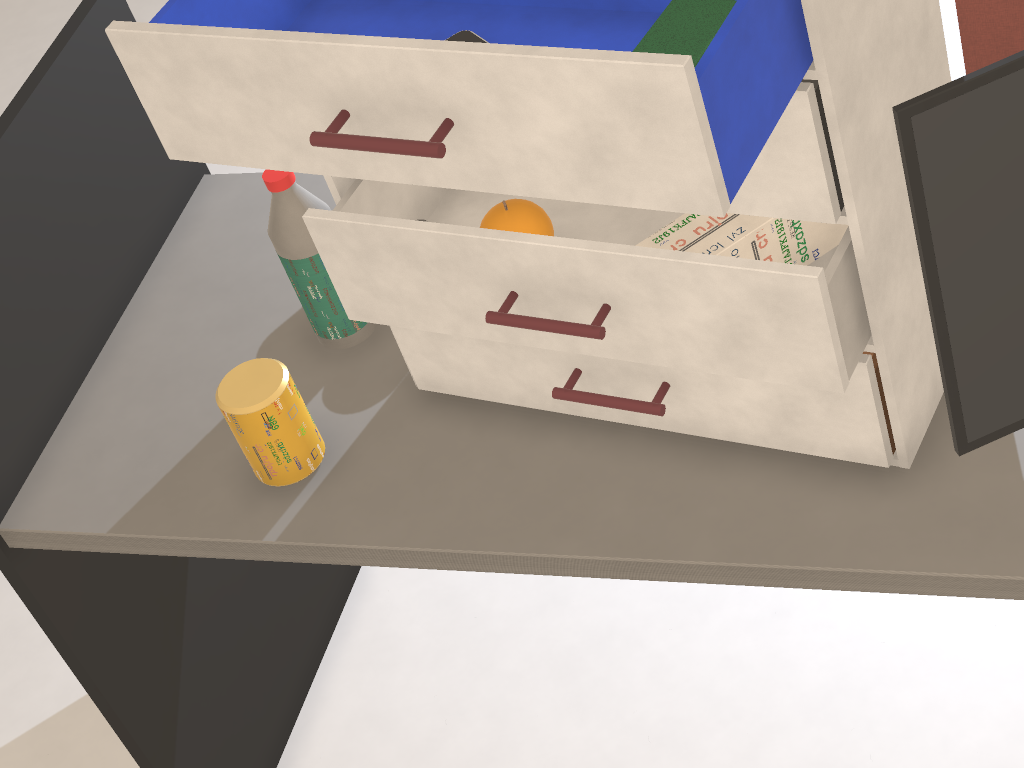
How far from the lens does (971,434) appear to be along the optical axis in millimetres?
1575

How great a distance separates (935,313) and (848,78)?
0.191 metres

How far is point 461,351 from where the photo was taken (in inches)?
72.60

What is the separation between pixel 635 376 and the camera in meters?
1.750

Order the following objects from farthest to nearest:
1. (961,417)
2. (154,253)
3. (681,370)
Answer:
1. (154,253)
2. (681,370)
3. (961,417)

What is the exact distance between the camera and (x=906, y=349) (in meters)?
1.638

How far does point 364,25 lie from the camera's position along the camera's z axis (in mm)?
1620

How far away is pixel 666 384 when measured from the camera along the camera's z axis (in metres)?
1.734

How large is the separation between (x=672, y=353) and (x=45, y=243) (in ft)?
2.475

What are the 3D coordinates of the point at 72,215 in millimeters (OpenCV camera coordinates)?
(-468, -180, 2079)

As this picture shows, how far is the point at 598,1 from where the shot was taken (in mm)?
1533

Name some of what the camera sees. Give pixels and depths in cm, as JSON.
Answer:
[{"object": "can", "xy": [270, 421], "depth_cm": 183.3}]

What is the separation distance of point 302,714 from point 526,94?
140.5 cm

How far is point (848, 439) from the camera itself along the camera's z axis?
66.08 inches

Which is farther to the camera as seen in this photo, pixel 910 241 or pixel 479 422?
pixel 479 422

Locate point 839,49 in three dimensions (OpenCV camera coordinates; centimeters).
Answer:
(23.8, -24.3, 141.8)

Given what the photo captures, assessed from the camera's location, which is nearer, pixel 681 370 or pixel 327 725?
pixel 681 370

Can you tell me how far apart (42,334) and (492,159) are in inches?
32.02
